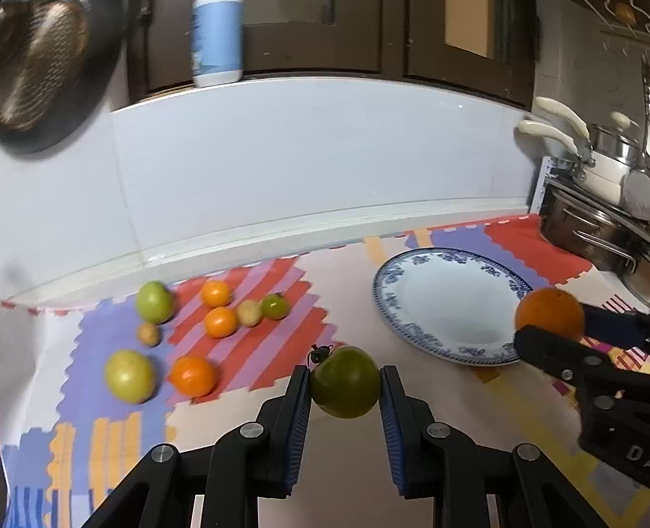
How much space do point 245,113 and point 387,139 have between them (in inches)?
7.45

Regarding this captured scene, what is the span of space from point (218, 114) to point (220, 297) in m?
0.208

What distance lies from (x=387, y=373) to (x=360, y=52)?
440mm

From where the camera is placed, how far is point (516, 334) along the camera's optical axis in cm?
11.4

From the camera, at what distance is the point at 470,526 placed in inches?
1.36

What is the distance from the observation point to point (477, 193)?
0.483 metres

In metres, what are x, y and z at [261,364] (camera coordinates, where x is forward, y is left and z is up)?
(0.263, 0.060, -0.091)

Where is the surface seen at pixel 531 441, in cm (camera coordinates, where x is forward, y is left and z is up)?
(17.2, -16.8, -14.1)

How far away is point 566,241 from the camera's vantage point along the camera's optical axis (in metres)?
0.432

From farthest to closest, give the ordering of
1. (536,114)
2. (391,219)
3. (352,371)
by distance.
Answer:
(536,114)
(391,219)
(352,371)

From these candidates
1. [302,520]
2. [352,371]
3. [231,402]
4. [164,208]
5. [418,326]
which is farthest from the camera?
[164,208]

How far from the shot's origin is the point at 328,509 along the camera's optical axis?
150mm

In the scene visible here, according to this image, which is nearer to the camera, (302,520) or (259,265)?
(302,520)

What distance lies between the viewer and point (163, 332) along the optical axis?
0.980 ft

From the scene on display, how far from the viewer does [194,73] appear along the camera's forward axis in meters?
0.281

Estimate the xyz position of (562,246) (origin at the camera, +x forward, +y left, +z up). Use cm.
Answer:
(44.5, -44.8, 4.7)

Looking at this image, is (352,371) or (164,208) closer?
(352,371)

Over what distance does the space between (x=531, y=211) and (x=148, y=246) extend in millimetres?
677

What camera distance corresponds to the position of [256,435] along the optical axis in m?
0.068

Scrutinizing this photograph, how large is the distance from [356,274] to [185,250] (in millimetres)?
225

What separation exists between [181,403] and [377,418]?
0.169 meters

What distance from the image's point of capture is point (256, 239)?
385 millimetres

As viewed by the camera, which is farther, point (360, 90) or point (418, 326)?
point (360, 90)
